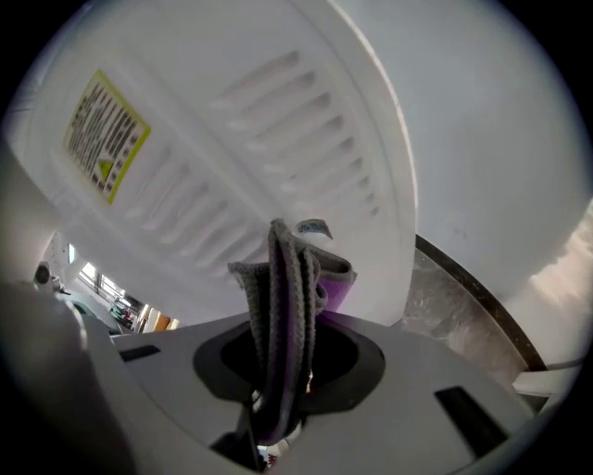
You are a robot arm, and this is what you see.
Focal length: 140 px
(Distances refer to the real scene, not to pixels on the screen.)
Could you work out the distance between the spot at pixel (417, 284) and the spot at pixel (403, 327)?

About 17.7 centimetres

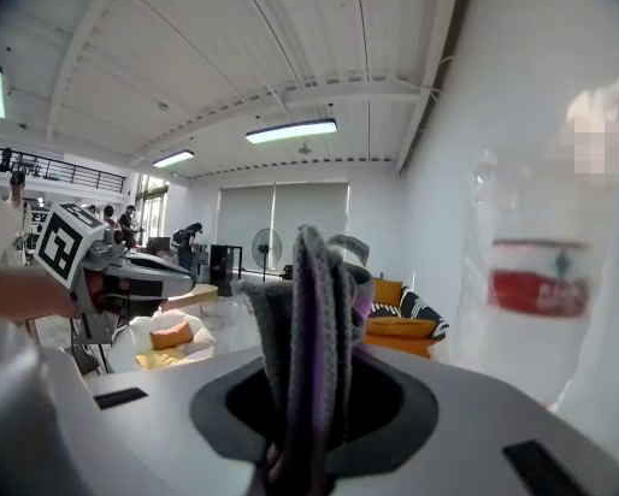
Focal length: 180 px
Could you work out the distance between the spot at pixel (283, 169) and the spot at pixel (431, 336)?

About 394.0 centimetres

